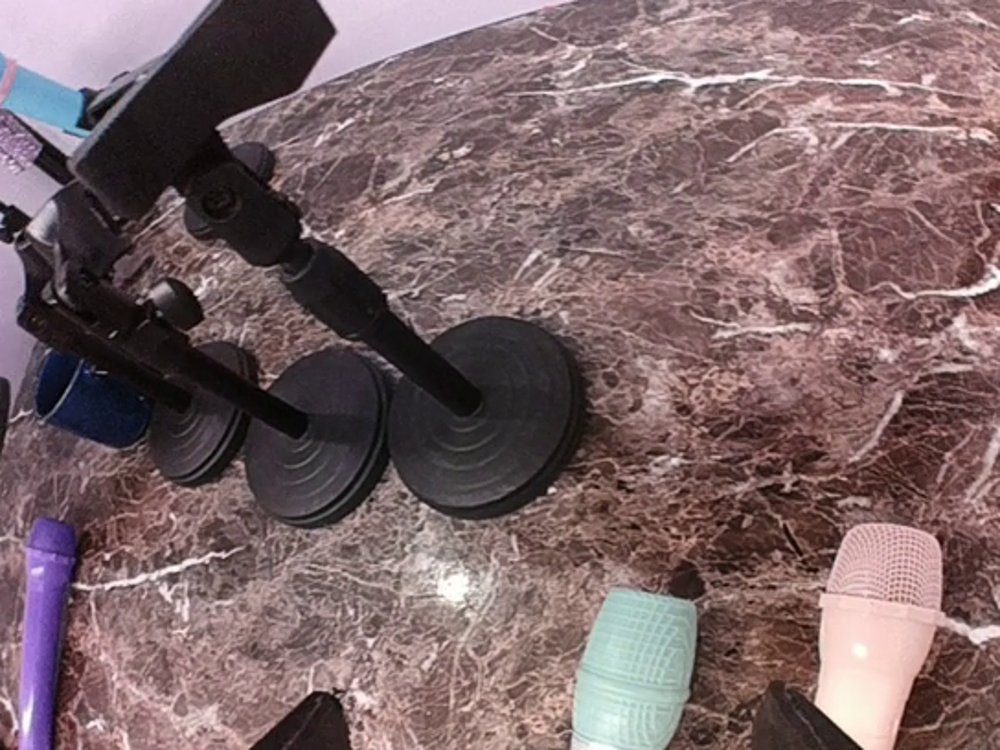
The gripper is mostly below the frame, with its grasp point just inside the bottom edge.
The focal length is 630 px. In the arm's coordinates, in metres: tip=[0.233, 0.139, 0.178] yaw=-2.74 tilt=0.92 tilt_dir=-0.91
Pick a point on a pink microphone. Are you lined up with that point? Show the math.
Pink microphone: pixel (885, 592)
Where the gripper would land if it went straight down: (678, 697)
Error right in the image ≈ 0.078 m
Error up in the image ≈ 0.029 m
Image right, in the arm's axes = (cos(yaw), sin(yaw)) = (cos(-2.74), sin(-2.74)) = (-0.920, -0.391)
Image up, in the arm's axes = (-sin(yaw), cos(yaw)) = (0.391, -0.920)
Move = error right * image right + error up * image up = 0.078 * (-0.920, -0.391) + 0.029 * (0.391, -0.920) = (-0.060, -0.057) m
New position = tip + move = (0.233, 0.139) + (-0.060, -0.057) = (0.173, 0.082) m
Distance to move = sqrt((-0.060)^2 + (-0.057)^2) = 0.083 m
Lined up (within 0.02 m)? 0.083 >= 0.02, so no
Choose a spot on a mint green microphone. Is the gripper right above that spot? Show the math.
Mint green microphone: pixel (638, 651)
Where the gripper would land if it went straight down: (678, 697)
Error right in the image ≈ -0.013 m
Error up in the image ≈ 0.018 m
Image right, in the arm's axes = (cos(yaw), sin(yaw)) = (cos(-2.74), sin(-2.74)) = (-0.920, -0.391)
Image up, in the arm's axes = (-sin(yaw), cos(yaw)) = (0.391, -0.920)
Move = error right * image right + error up * image up = -0.013 * (-0.920, -0.391) + 0.018 * (0.391, -0.920) = (0.019, -0.011) m
New position = tip + move = (0.233, 0.139) + (0.019, -0.011) = (0.252, 0.128) m
Distance to move = sqrt(0.019^2 + (-0.011)^2) = 0.022 m
Lined up (within 0.02 m)? 0.022 >= 0.02, so no
